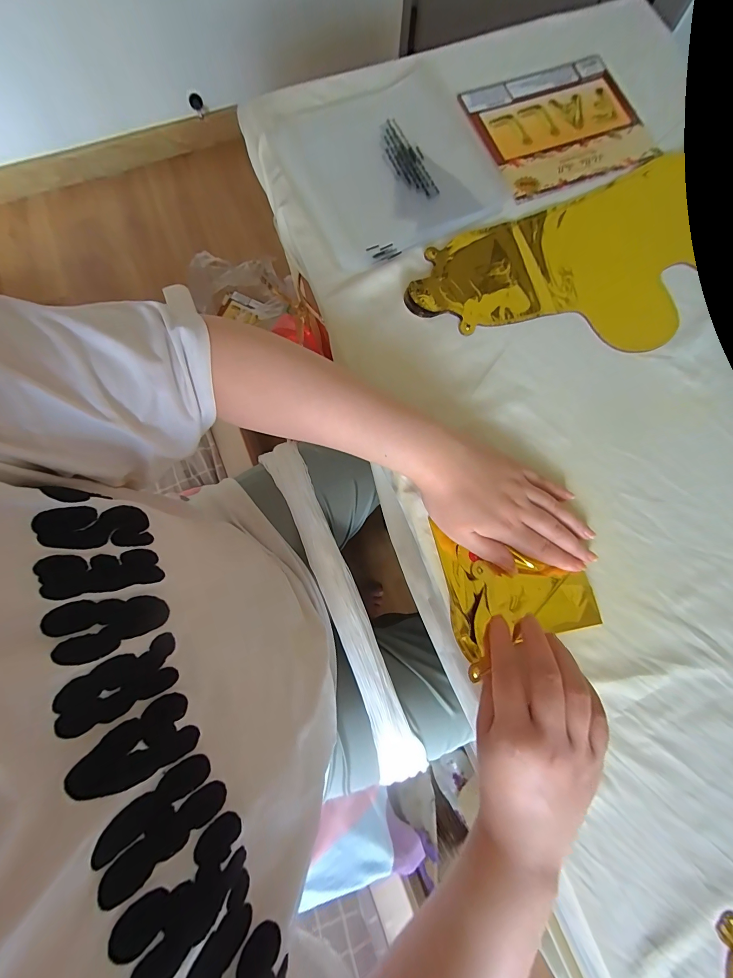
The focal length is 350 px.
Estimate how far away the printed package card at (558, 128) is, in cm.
41.2
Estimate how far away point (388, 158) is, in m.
0.389
